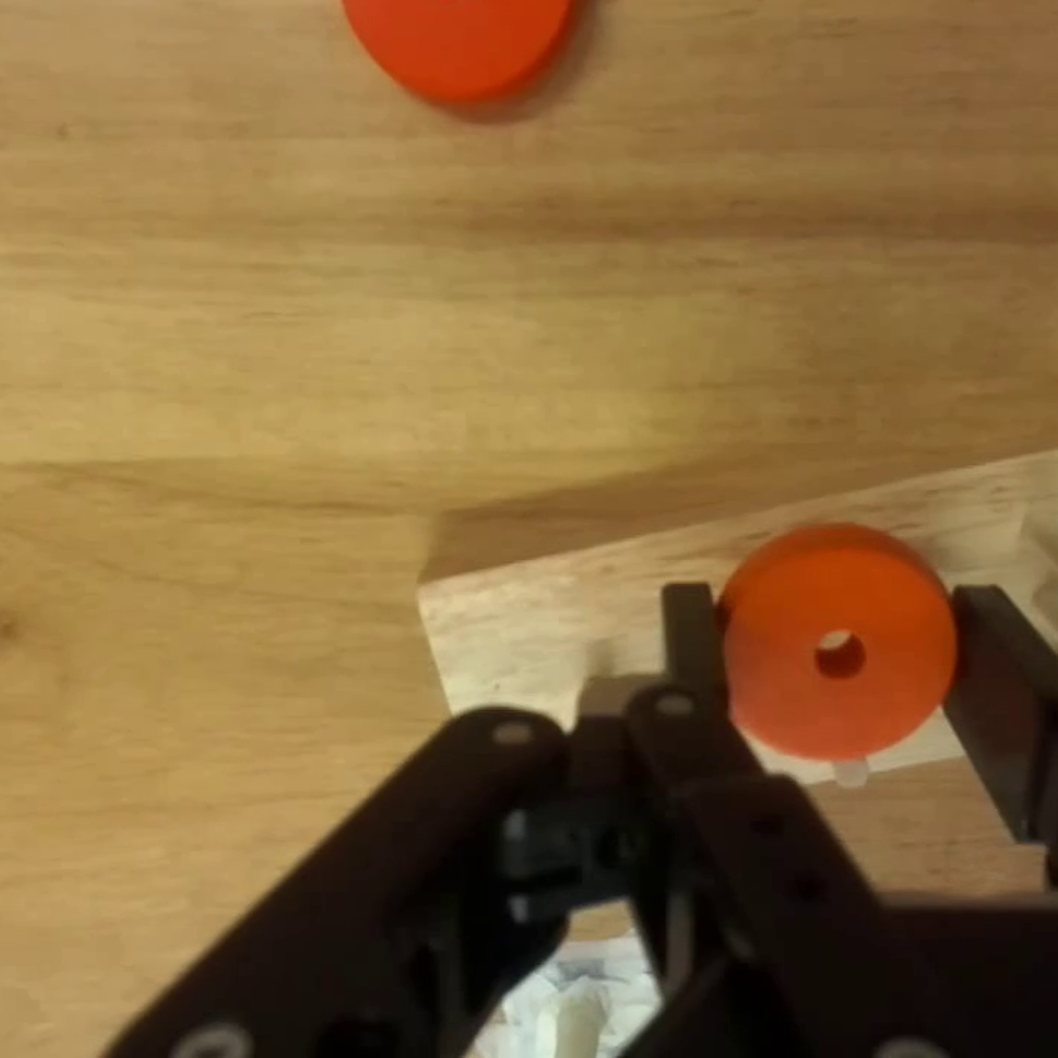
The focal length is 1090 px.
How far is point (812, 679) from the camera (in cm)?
15.8
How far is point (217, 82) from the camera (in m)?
0.174
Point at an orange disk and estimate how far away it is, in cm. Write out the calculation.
Location: (837, 611)
Endpoints: (826, 526), (853, 757)
Apparent size = √((853 − 826)² + (757 − 526)²) = 233 px
True size ≈ 3.4 cm
Depth = focal length × true size / apparent size = 1090 × 3.4 / 233 = 15.9 cm
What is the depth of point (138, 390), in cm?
19.0
